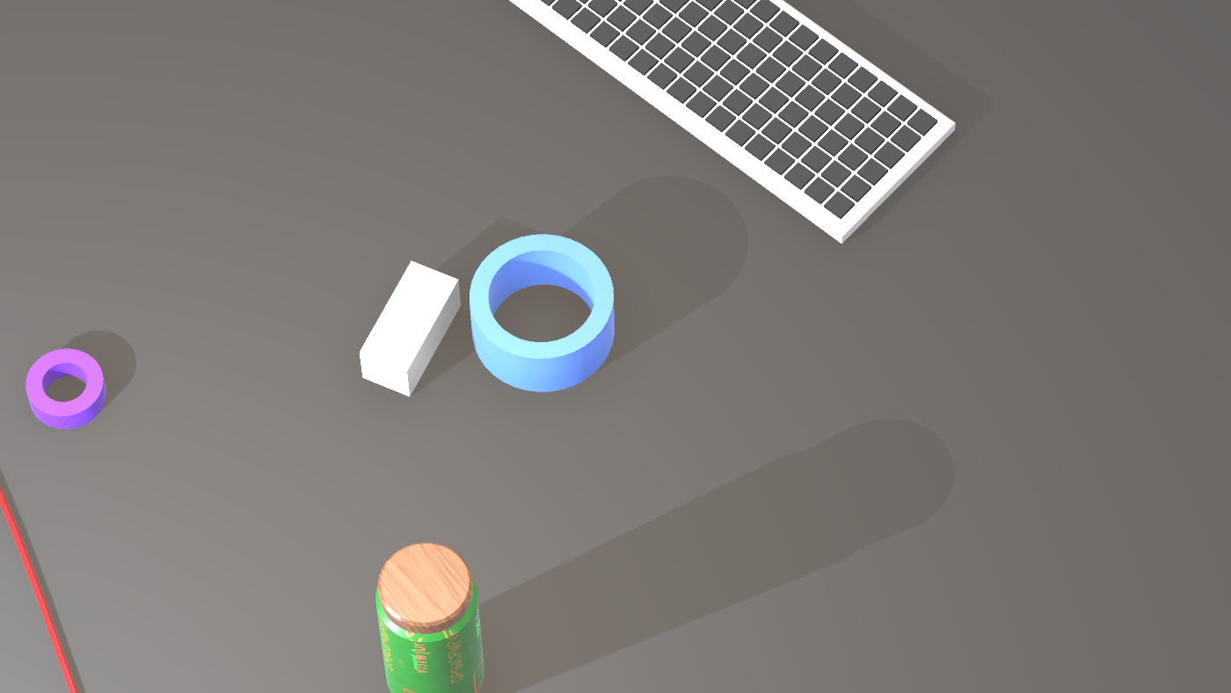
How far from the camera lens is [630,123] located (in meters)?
3.136

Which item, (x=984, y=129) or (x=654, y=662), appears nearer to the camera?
(x=654, y=662)

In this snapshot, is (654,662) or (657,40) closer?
(654,662)

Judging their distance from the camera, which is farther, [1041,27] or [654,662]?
[1041,27]

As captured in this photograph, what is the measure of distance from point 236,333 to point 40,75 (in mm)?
273

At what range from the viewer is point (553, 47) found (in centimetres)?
317.1

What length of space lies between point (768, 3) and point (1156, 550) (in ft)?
1.716

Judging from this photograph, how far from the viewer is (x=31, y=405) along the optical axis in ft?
9.888

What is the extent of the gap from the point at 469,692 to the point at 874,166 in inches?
20.20

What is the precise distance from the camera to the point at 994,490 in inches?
117.34

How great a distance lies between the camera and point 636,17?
3163mm

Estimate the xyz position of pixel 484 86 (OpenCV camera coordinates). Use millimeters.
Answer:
(-97, -194, 3154)

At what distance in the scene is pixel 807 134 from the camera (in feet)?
10.202

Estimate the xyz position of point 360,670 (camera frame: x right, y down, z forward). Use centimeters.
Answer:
(-17.5, 22.3, 291.7)

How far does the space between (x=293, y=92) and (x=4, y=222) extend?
235 millimetres

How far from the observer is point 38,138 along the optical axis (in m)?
3.136

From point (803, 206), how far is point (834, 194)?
2.4cm

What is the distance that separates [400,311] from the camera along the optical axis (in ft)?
9.888

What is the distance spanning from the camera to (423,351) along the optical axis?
3.011 m

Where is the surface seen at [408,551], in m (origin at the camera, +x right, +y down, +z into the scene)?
(-0.137, 0.136, 2.802)

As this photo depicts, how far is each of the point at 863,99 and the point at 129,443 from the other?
1.958ft
